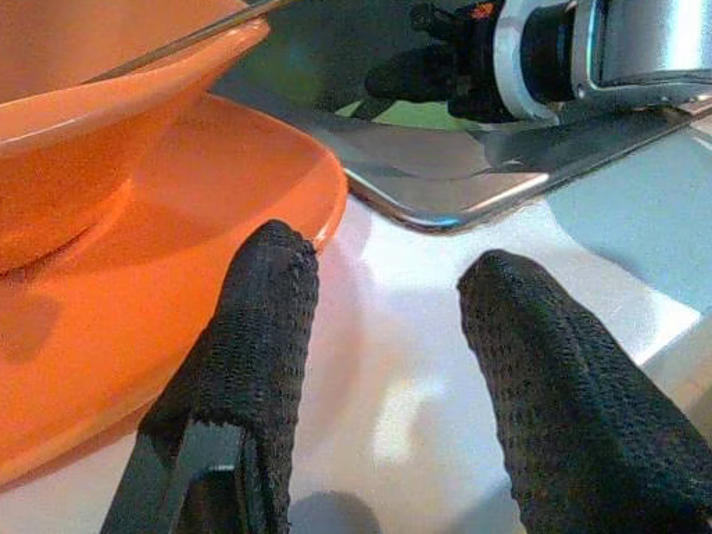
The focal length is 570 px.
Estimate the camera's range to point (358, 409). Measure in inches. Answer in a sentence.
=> Along the camera's viewing axis, point (358, 409) is 5.6 inches out.
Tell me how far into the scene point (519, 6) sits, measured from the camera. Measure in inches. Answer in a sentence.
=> The camera's distance to point (519, 6) comes out to 9.8 inches.
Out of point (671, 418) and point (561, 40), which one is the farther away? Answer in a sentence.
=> Of the two, point (671, 418) and point (561, 40), the farther is point (561, 40).
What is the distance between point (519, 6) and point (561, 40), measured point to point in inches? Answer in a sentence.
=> Between point (519, 6) and point (561, 40), the distance is 1.0 inches.
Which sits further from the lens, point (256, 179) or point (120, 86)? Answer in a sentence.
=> Of point (120, 86) and point (256, 179), the camera is farther from point (256, 179).
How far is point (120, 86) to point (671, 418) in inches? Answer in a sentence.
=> A string stretched from point (120, 86) to point (671, 418) would measure 3.7 inches.
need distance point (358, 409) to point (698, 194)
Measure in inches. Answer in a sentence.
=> From point (358, 409) to point (698, 194) it is 7.3 inches.
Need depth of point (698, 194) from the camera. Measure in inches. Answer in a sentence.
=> Point (698, 194) sits 9.3 inches from the camera.
